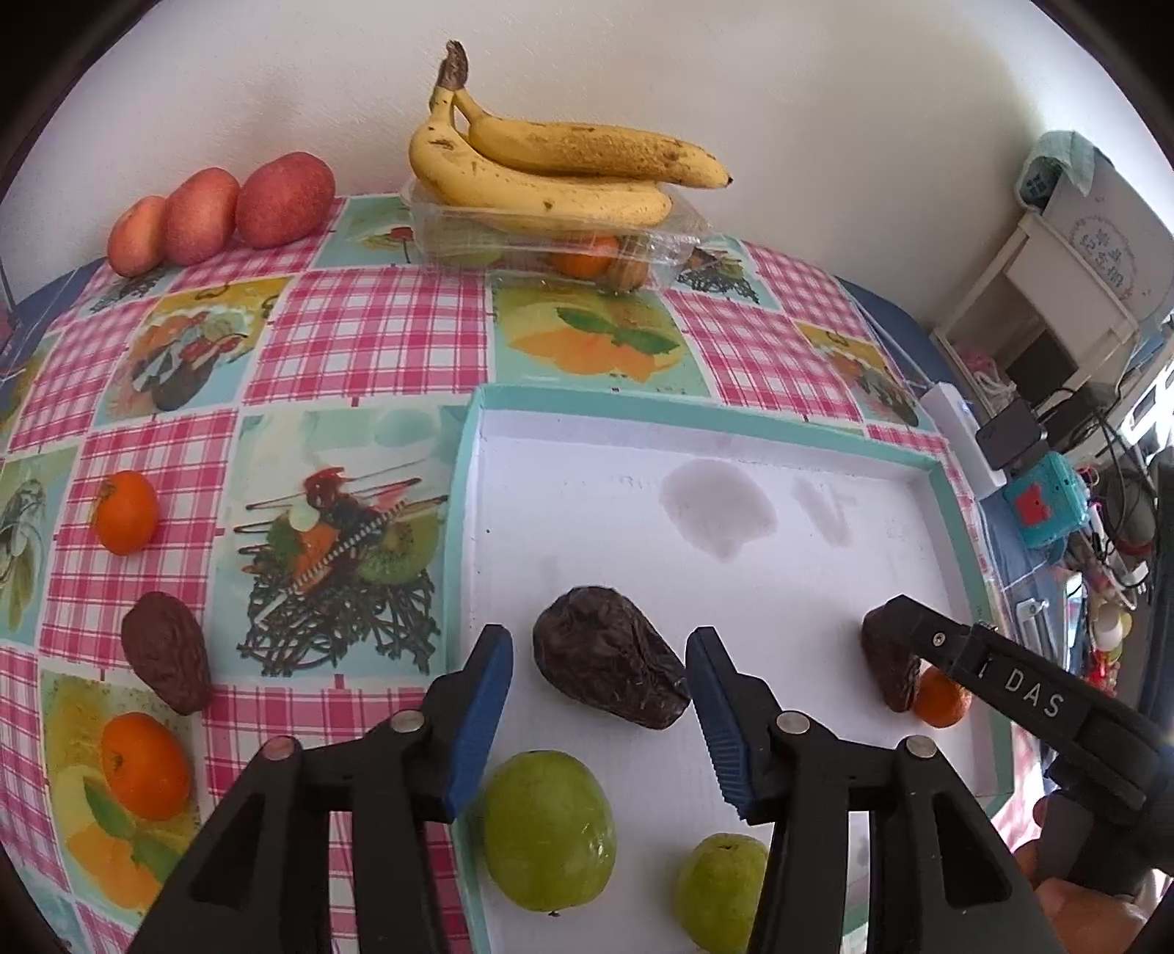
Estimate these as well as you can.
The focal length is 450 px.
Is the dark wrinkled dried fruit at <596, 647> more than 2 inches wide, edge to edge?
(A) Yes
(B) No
B

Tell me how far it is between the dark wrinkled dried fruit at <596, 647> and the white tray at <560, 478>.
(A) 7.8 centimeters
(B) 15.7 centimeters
A

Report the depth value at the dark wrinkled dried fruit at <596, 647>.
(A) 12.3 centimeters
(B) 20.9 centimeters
A

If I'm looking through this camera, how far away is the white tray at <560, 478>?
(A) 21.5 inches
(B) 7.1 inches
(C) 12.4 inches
B

